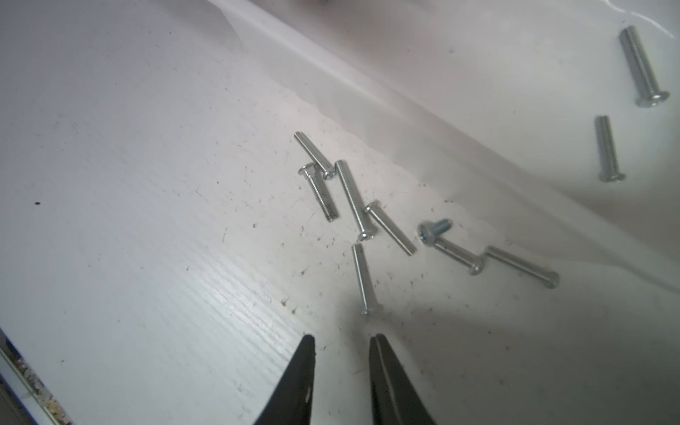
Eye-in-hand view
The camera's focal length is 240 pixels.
What's the left-right separation from the fingertips to the box seen at (478, 74)?
right by 0.079 meters
What's the z-distance of the box seen at (478, 74) from the camera?
around 0.138 meters
To point my fingers straight at the box seen at (478, 74), up or down in my image?
up
